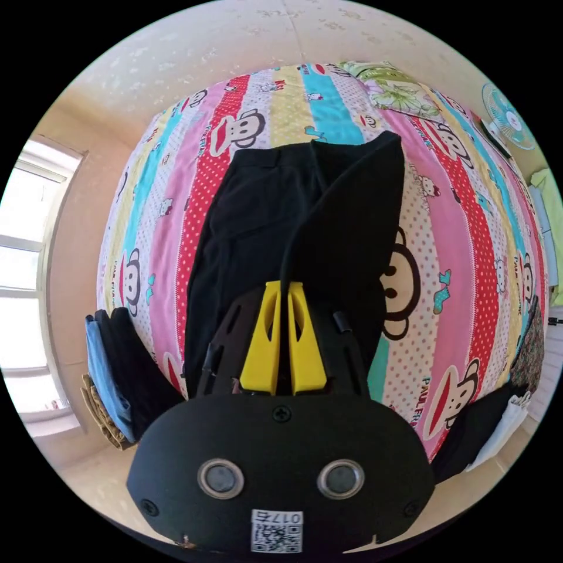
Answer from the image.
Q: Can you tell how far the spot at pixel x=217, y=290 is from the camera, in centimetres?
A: 28.6 cm
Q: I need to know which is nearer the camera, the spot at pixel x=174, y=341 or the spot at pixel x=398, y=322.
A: the spot at pixel x=398, y=322
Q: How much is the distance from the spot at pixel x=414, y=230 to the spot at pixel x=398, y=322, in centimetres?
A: 16.3 cm
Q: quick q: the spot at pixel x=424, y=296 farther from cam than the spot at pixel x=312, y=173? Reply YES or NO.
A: NO
